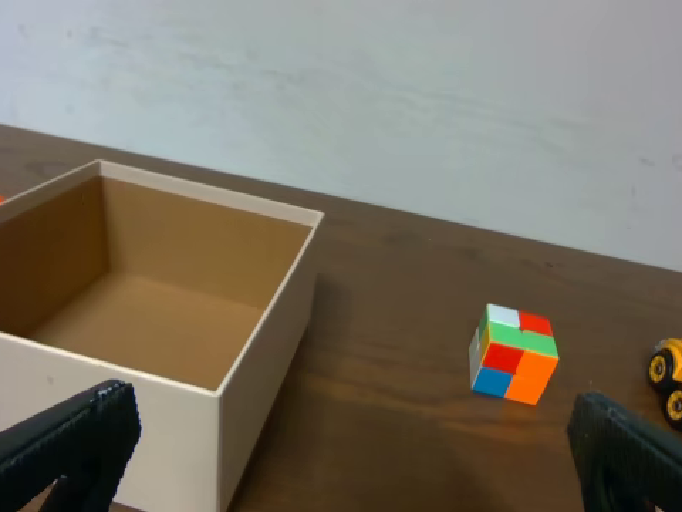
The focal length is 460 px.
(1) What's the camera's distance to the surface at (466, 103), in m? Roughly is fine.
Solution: 0.52m
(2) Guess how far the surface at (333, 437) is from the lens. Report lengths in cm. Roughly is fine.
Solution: 29cm
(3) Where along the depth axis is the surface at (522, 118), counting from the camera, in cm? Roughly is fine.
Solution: 52cm
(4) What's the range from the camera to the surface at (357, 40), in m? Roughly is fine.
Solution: 0.51m
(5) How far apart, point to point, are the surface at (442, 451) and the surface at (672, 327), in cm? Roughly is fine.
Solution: 33cm
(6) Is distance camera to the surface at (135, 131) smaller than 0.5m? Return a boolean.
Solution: false
